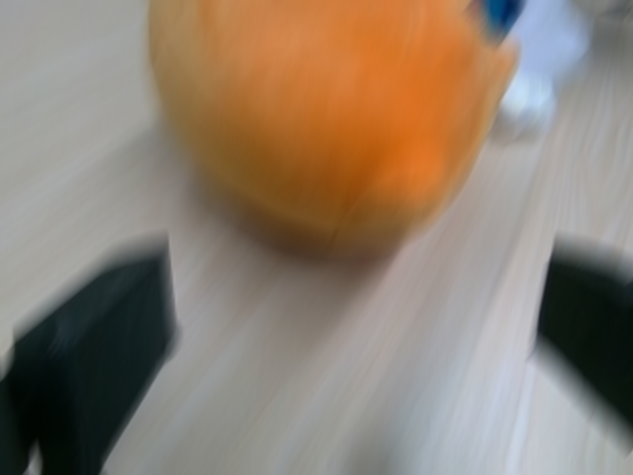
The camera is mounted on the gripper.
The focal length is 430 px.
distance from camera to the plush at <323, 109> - 123 mm
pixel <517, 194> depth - 226 mm
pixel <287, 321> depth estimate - 170 mm
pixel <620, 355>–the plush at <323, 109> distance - 91 mm
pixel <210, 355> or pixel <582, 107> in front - Pixel <210, 355>
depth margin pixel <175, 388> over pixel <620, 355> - 74 mm
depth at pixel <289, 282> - 181 mm
